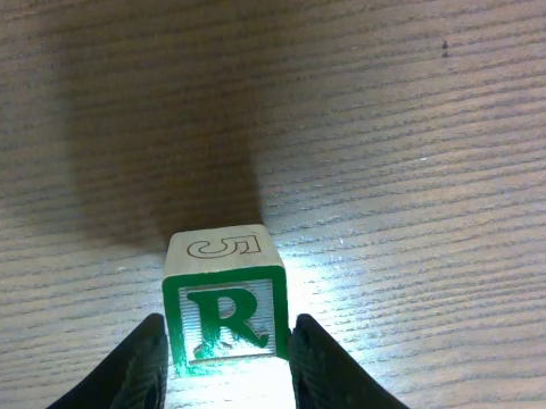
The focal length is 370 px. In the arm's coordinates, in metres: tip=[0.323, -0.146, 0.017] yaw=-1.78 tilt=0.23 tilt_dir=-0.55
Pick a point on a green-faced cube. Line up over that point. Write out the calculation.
Green-faced cube: pixel (224, 284)
Where the gripper would land: (222, 335)
Offset right in the picture ≈ 0.000 m
Offset up in the picture ≈ 0.016 m
Picture right, in the arm's axes = (cos(yaw), sin(yaw)) = (cos(-1.78), sin(-1.78)) = (-0.208, -0.978)
Picture up, in the arm's axes = (-sin(yaw), cos(yaw)) = (0.978, -0.208)
Move = offset right × picture right + offset up × picture up = 0.000 × (-0.208, -0.978) + 0.016 × (0.978, -0.208) = (0.016, -0.003) m
Goal = tip + move = (0.323, -0.146) + (0.016, -0.003) = (0.339, -0.149) m
Distance to move = √(0.016² + (-0.003)²) = 0.016 m
Already lined up (within 0.02 m)? 0.016 < 0.02, so yes
